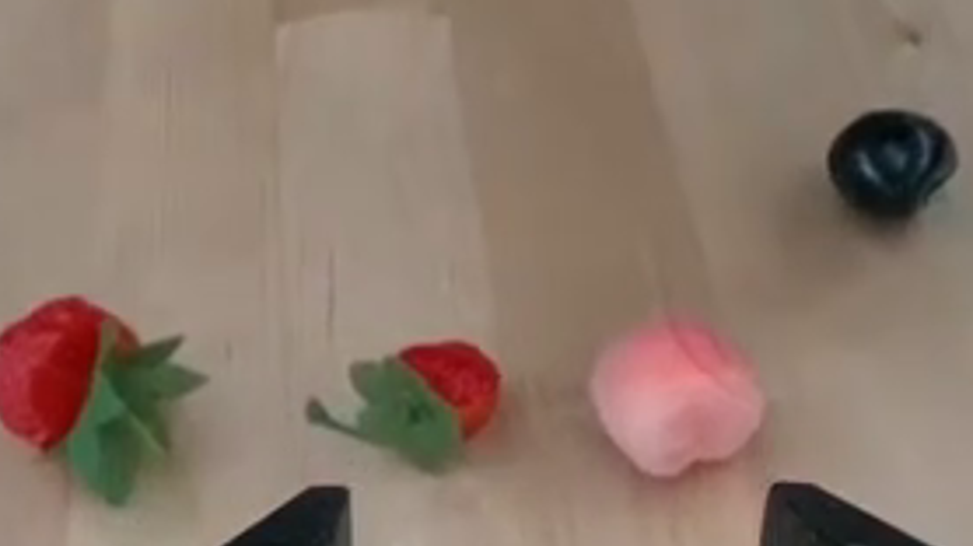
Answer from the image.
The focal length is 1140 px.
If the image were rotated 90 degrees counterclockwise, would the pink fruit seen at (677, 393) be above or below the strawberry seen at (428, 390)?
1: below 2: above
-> 2
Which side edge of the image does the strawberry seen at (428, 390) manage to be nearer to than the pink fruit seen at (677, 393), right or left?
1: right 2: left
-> 2
